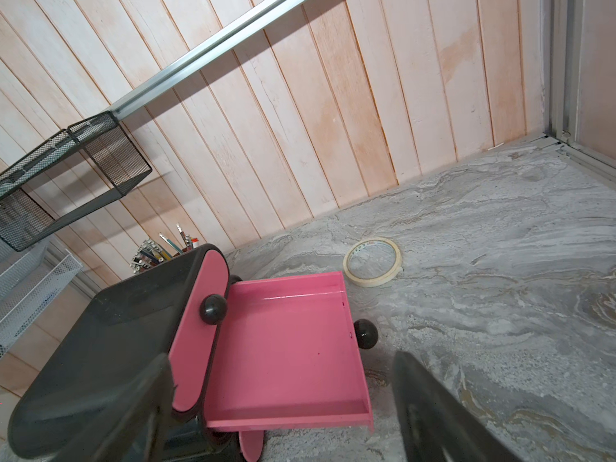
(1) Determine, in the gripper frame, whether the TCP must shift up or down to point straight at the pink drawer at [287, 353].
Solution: down
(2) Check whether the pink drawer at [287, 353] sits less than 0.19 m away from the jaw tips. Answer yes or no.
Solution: no
